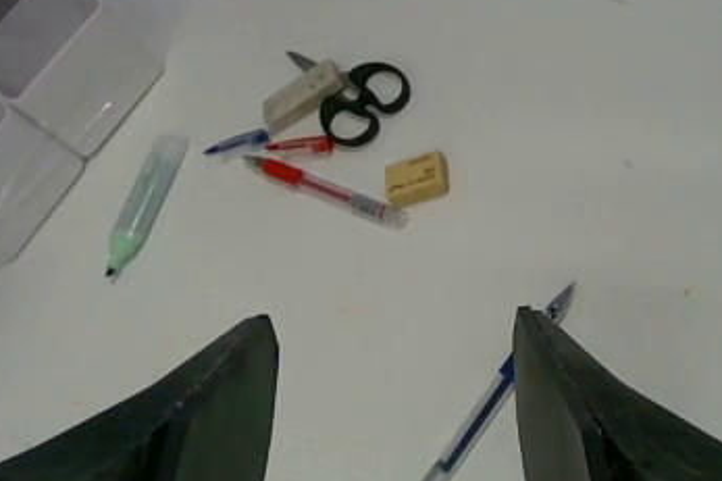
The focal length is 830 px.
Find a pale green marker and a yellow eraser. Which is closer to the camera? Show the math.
Pale green marker: at (148, 196), depth ~ 53.2 cm
Yellow eraser: at (421, 178), depth ~ 44.0 cm
Depths: 44.0 < 53.2
Answer: yellow eraser
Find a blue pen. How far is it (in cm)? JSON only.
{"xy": [444, 469], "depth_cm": 36.7}
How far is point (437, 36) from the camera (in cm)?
50.1
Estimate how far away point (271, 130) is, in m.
0.525
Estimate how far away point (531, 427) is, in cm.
12.0
